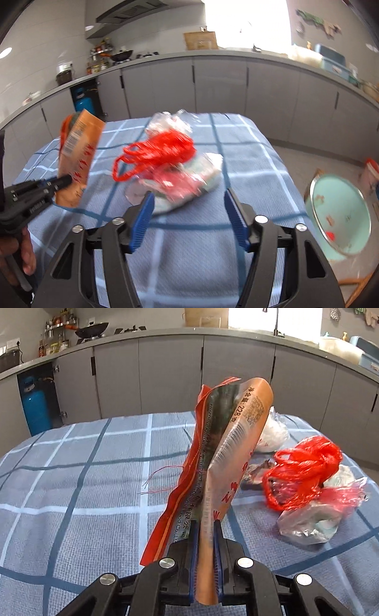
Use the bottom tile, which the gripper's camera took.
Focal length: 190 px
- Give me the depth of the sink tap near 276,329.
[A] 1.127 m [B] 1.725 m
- [A]
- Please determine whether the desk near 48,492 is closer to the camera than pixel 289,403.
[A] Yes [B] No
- [A]
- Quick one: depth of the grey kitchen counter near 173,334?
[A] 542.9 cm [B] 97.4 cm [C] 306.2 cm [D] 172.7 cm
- [B]
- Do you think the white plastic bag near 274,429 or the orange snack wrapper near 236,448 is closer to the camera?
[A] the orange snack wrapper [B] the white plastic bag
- [A]
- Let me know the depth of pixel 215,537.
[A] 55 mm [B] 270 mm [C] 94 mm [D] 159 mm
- [C]
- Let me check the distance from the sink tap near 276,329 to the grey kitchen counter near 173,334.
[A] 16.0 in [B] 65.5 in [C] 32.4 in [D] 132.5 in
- [C]
